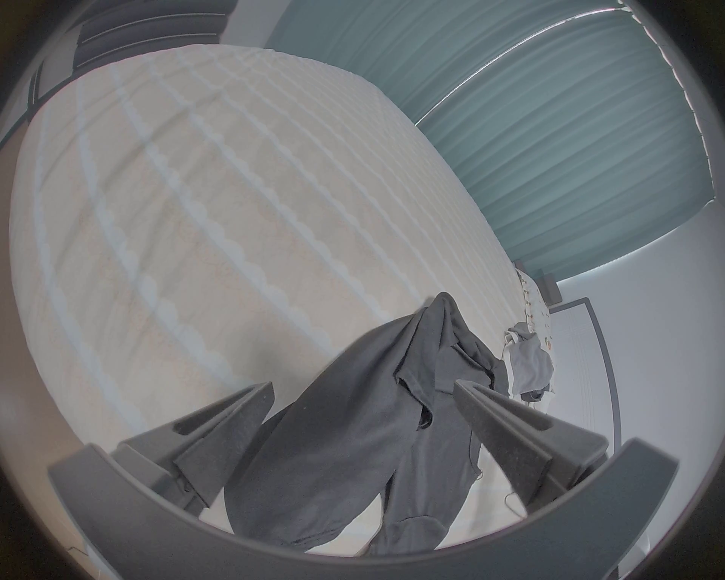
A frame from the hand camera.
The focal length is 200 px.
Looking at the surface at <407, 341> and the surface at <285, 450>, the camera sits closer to the surface at <285, 450>.
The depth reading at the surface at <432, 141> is 1132 millimeters.
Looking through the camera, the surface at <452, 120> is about 975 millimeters away.
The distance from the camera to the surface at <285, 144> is 235 millimeters.
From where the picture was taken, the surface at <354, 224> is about 263 millimeters away.
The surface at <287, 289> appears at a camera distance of 178 millimeters.
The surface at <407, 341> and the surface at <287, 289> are 148 millimeters apart.
